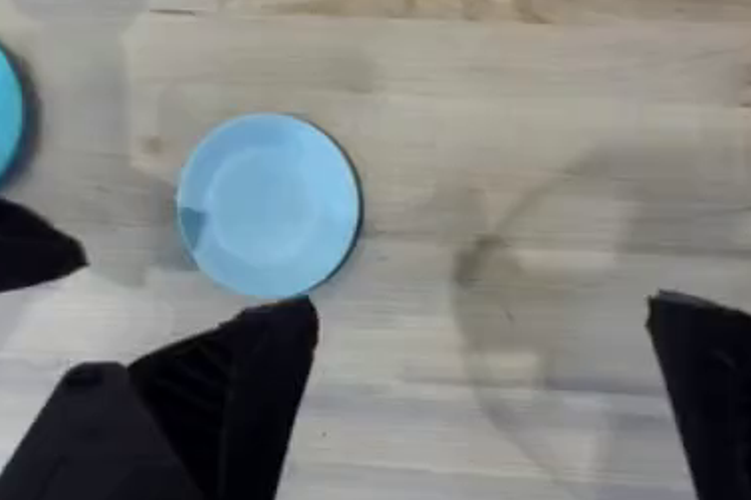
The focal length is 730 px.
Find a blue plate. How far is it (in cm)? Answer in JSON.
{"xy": [265, 192], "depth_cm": 45.5}
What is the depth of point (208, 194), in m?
0.458
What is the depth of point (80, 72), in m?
0.463
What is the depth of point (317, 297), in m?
0.461
